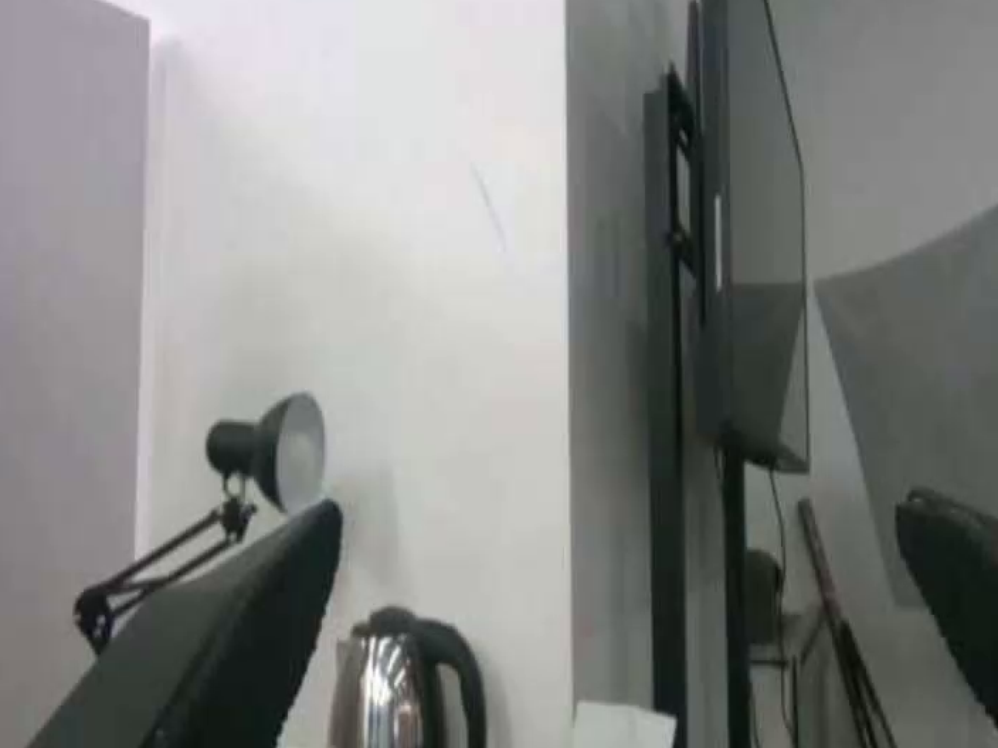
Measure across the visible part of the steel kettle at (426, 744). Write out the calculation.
True span ≈ 19.0 cm
Endpoints: (329, 741), (485, 747)
Apparent span = sqrt((485 - 329)^2 + (747 - 741)^2) = 156 px
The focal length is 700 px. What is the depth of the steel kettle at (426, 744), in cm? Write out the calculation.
Distance = focal length * true span / apparent span = 700 * 19.0 / 156 = 85.3 cm
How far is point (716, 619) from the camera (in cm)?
134.3
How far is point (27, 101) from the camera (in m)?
1.062
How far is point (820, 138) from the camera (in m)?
2.994
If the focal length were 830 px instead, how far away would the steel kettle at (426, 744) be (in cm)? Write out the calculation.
Distance = focal length * true span / apparent span = 830 * 19.0 / 156 = 101.1 cm
